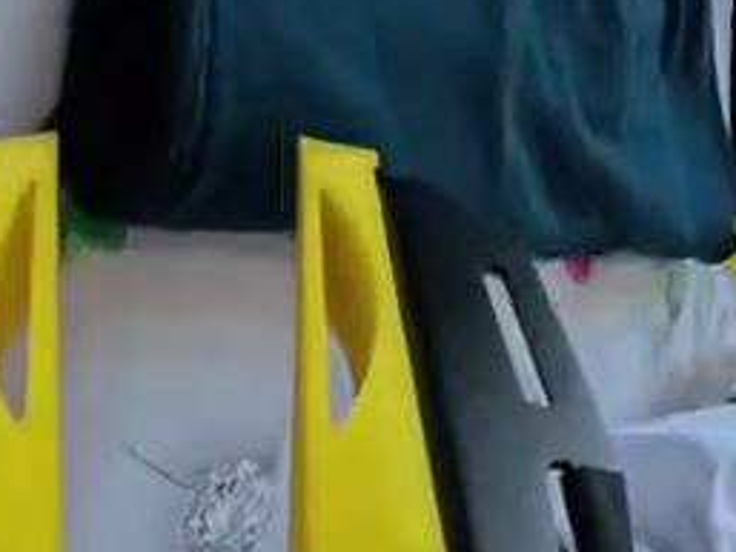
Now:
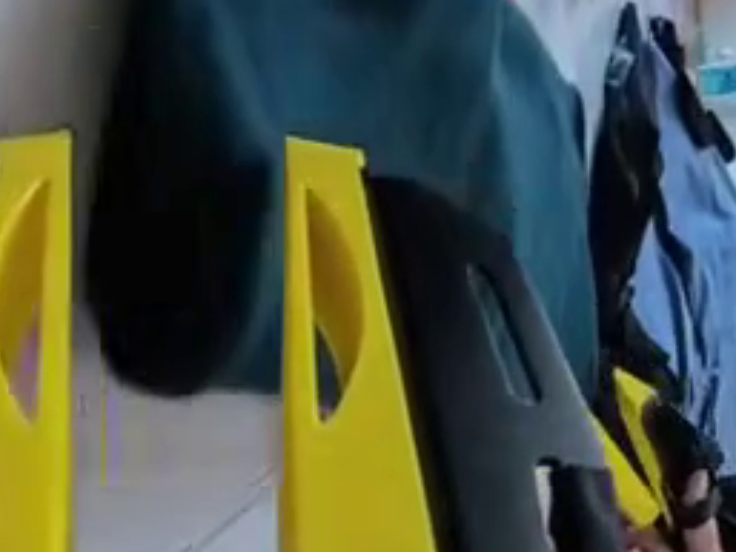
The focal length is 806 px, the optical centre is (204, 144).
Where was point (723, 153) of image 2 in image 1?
out of view
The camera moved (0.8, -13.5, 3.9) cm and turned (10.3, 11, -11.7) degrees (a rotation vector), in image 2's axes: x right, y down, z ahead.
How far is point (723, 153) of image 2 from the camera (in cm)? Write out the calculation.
Same point in image 1: out of view, so can't triangulate
Depth by eye ≈ 103.4 cm
